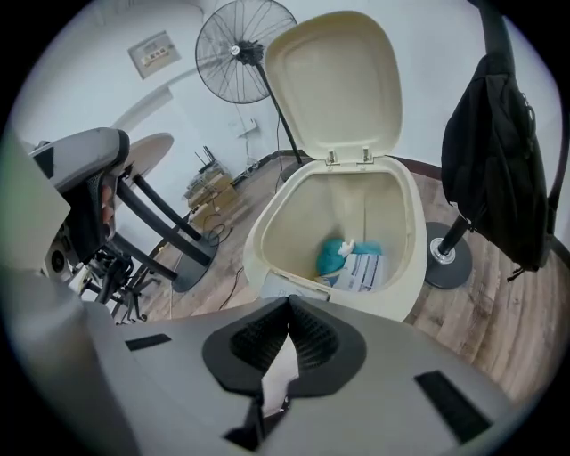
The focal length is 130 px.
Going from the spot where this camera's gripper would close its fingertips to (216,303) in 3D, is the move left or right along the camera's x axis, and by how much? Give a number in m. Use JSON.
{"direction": "left", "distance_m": 0.387}

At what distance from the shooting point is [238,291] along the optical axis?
679 mm

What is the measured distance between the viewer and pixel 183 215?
5.370 ft

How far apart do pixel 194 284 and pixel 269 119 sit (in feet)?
6.539

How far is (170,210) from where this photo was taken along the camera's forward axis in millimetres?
1009

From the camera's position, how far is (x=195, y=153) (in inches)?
55.63

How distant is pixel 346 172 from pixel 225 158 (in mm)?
1863

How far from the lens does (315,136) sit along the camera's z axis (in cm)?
23.6

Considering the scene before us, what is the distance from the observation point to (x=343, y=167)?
0.797ft

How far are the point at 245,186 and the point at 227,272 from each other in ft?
3.767

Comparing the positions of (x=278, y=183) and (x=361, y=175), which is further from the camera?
(x=278, y=183)

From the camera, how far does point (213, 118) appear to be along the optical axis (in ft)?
4.274

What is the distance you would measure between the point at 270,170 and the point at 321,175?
1.535 m

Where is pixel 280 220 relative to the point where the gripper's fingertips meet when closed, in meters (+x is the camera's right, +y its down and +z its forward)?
(-0.005, -0.070, 0.149)

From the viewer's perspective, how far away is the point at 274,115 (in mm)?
1385

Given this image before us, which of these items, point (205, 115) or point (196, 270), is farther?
point (205, 115)

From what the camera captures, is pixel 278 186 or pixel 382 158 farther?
pixel 278 186

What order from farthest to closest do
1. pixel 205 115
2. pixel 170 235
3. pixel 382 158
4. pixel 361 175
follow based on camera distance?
pixel 205 115 → pixel 170 235 → pixel 361 175 → pixel 382 158

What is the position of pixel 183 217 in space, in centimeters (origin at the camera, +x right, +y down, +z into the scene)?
(-143.6, -16.9, 165.7)

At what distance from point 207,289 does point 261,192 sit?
3.165 ft

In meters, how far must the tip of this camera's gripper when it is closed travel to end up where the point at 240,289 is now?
0.678

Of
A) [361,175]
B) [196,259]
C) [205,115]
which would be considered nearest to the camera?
[361,175]

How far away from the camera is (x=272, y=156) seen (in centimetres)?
192.4

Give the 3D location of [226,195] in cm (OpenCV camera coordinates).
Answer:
(-69.3, -39.9, 149.4)

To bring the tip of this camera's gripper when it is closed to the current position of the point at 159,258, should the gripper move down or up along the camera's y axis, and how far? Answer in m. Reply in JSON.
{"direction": "down", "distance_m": 0.336}

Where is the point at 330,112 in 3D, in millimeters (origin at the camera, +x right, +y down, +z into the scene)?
(76, -201, 186)

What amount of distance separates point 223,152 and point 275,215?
1.847 meters
